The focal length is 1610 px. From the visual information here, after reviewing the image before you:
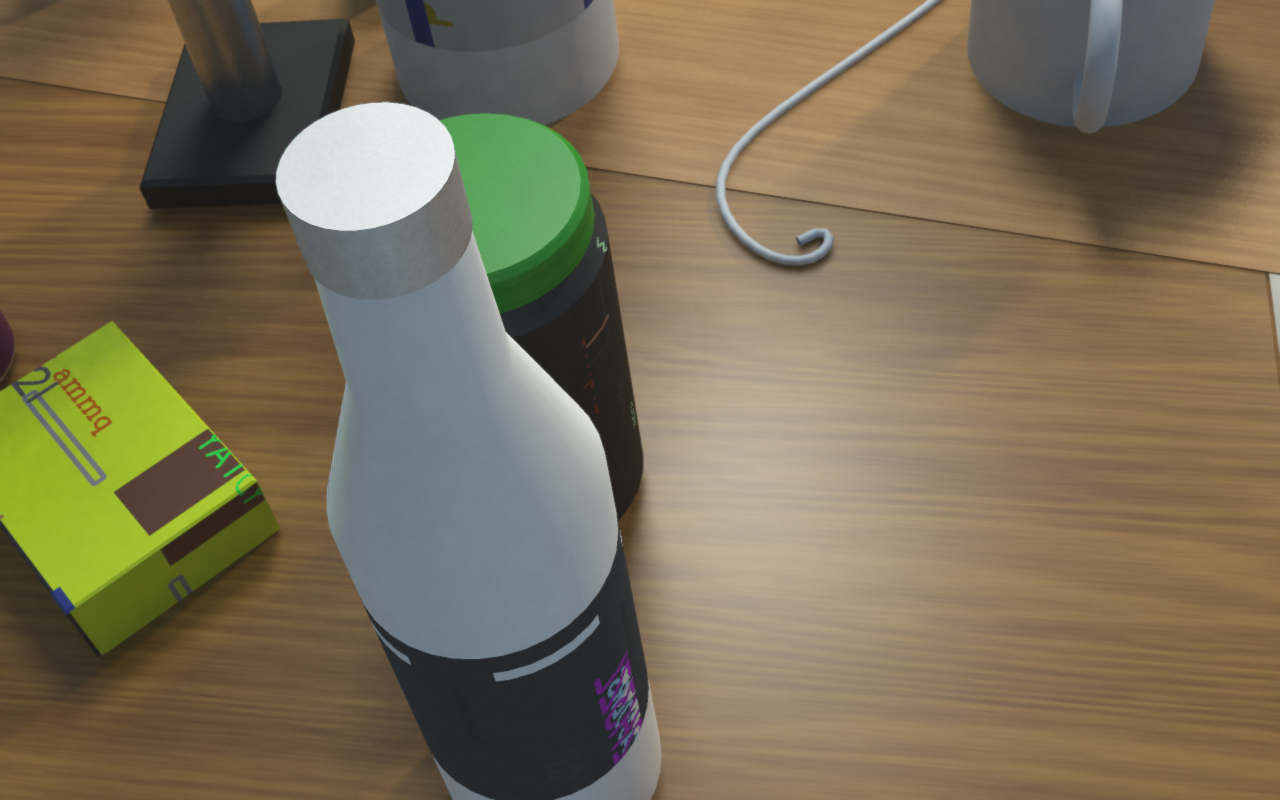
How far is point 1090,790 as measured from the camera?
0.429 metres

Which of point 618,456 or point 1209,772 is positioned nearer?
point 1209,772

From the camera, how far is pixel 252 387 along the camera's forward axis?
1.780 ft

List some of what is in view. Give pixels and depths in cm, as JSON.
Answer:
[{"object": "box", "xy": [119, 488], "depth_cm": 48.7}]

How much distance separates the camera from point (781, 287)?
54.7 centimetres

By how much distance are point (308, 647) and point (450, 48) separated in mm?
224

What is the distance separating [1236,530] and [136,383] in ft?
1.119

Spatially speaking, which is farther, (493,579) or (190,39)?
(190,39)

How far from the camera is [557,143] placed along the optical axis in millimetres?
415

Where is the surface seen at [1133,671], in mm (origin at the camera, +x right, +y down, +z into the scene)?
(138, 76, 449)

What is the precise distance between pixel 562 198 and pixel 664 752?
158 millimetres

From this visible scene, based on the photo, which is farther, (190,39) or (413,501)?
(190,39)

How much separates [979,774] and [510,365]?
0.670 feet

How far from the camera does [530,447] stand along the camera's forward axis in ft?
1.025

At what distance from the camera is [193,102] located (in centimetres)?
61.0

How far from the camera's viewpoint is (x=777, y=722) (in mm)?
450

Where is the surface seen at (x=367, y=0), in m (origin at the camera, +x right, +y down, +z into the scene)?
(-0.112, -0.165, 0.662)

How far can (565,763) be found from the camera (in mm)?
386
